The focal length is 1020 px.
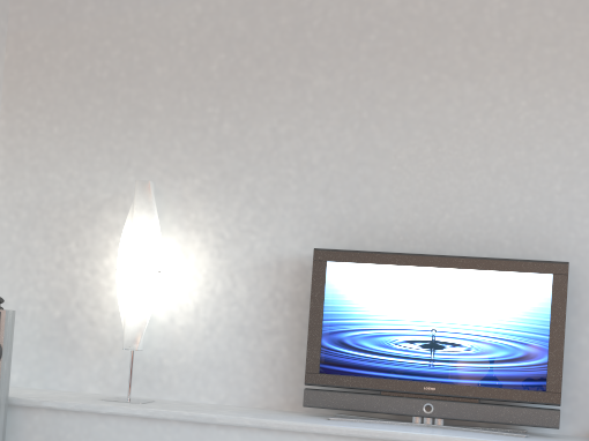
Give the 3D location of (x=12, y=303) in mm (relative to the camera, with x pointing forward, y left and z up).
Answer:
(6203, 1721, -504)

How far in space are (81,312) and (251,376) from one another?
112 cm

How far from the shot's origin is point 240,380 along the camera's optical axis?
5869 mm

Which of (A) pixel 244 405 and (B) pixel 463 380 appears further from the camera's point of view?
(A) pixel 244 405

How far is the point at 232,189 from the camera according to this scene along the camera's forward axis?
6010mm

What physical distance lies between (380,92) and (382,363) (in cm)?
155

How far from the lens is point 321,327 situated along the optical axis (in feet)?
18.3

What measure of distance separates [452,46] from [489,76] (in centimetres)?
27

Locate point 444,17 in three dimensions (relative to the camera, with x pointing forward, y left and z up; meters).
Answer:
(5.88, -0.85, 1.14)

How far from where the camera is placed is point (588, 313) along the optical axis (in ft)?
18.2

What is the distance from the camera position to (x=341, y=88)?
5950 mm

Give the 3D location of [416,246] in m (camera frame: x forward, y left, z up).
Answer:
(5.76, -0.68, -0.15)

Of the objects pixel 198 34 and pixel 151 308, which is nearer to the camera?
pixel 151 308

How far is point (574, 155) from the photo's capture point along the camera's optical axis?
565cm

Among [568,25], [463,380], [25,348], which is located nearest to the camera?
[463,380]

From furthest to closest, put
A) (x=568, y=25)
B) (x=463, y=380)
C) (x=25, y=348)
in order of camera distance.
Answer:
(x=25, y=348), (x=568, y=25), (x=463, y=380)

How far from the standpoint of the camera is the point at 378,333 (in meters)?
5.51

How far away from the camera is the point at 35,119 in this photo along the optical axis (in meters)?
6.30

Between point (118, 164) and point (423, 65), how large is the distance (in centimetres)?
189

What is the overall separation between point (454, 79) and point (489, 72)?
0.64ft

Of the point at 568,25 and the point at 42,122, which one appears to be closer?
the point at 568,25

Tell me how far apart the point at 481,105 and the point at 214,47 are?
1602 mm

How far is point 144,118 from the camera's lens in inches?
243
